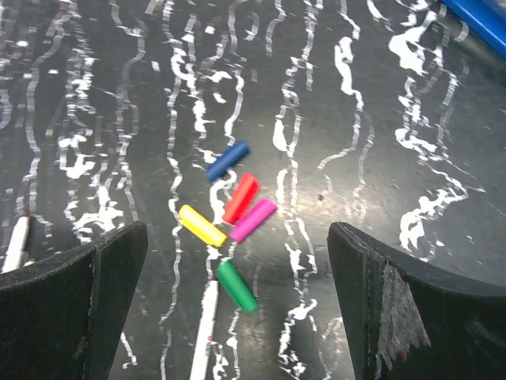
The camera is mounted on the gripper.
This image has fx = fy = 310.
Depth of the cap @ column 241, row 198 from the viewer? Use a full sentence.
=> The photo places the cap @ column 241, row 198 at a depth of 243 mm.
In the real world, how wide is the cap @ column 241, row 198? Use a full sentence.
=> From the image, the width of the cap @ column 241, row 198 is estimated at 16 mm.
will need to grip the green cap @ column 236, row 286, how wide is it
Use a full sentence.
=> The breadth of the green cap @ column 236, row 286 is about 15 mm.
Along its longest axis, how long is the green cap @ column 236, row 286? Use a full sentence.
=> A ruler laid along the green cap @ column 236, row 286 would read about 43 mm.
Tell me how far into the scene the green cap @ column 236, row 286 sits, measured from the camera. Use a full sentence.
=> From where the picture was taken, the green cap @ column 236, row 286 is about 233 mm away.
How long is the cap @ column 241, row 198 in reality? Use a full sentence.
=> At full length, the cap @ column 241, row 198 measures close to 42 mm.
